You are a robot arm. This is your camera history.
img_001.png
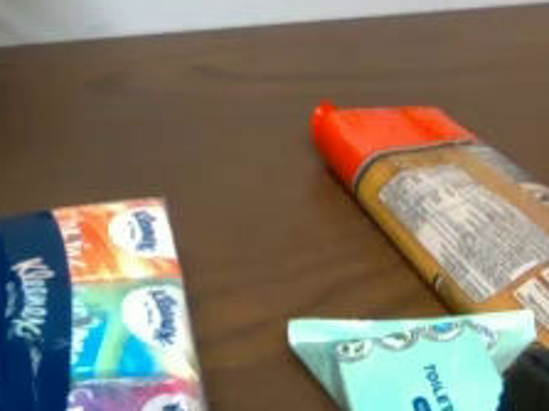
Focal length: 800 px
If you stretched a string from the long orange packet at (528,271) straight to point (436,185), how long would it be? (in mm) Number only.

64

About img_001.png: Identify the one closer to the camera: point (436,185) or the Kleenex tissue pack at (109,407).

Kleenex tissue pack at (109,407)

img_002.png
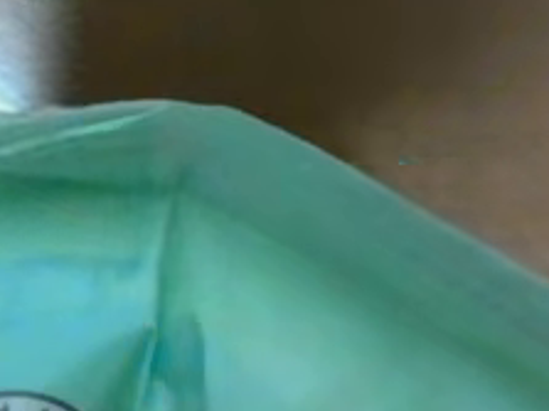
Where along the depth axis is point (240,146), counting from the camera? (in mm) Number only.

117

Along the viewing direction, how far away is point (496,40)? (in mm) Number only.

115

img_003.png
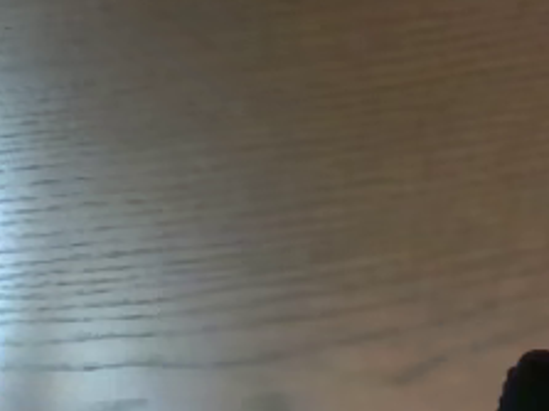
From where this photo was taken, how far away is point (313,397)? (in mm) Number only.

345

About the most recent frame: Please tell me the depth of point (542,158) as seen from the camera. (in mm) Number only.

312

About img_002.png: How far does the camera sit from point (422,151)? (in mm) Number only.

121

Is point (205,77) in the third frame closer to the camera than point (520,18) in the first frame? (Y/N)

Y.

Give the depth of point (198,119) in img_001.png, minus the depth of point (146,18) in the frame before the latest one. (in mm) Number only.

410

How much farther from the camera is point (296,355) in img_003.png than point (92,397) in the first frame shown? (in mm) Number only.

94

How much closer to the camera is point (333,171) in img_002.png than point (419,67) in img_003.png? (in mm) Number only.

166

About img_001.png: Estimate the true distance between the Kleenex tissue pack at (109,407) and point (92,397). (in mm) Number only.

6

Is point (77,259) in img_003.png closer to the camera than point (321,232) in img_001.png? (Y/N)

Y.

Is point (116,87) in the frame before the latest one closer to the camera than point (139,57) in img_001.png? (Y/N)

Y.

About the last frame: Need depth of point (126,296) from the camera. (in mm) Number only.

306

